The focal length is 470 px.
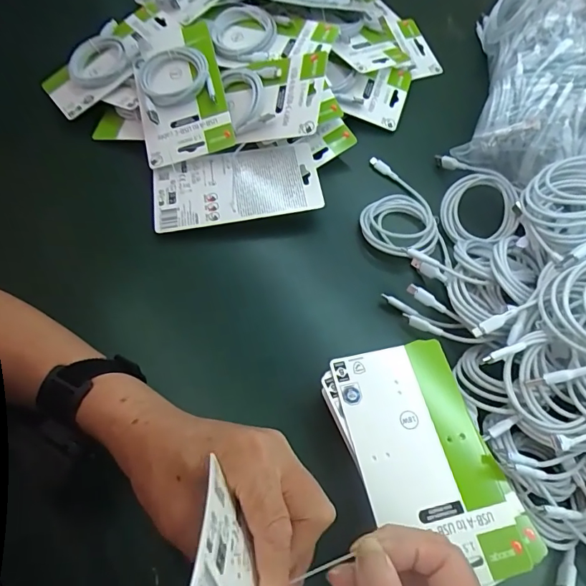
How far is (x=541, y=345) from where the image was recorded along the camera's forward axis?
1.266 ft

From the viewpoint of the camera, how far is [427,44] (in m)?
0.66

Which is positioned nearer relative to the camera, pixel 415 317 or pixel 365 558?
pixel 365 558

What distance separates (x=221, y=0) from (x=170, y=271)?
0.34 meters

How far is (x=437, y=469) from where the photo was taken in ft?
1.18

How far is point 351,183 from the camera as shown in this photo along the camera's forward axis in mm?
565

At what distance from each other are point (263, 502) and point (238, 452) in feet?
0.10

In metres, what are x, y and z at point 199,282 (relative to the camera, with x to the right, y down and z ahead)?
(-0.109, -0.012, 0.544)

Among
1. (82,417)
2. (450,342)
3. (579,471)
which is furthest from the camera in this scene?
(450,342)

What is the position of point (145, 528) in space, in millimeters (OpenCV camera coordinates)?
(-110, 174, 346)

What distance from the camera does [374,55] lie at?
60.6 cm

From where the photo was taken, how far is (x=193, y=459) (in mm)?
266

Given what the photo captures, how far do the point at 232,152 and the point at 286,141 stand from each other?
0.07 m

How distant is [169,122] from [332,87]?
207 mm

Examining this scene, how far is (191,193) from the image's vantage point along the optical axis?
20.24 inches

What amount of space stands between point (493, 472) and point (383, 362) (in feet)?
0.41

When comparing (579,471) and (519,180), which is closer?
(579,471)

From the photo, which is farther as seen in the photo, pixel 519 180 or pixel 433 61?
pixel 433 61

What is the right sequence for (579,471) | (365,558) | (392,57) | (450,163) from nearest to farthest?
(365,558)
(579,471)
(450,163)
(392,57)

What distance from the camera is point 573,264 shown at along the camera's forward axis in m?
0.39

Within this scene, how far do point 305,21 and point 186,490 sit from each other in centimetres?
54.7

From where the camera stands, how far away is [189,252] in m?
0.52

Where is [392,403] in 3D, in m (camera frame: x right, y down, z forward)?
(0.082, 0.091, 0.384)
